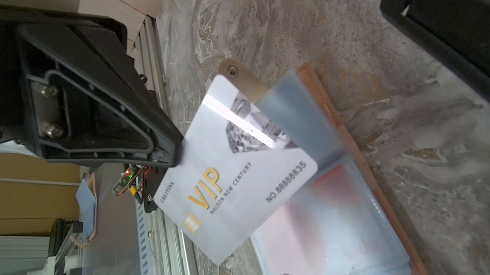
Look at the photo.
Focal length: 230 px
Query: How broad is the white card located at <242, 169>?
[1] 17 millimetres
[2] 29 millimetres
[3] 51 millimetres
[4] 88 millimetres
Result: 3
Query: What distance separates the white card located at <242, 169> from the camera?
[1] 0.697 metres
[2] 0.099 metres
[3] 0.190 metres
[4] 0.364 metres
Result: 2
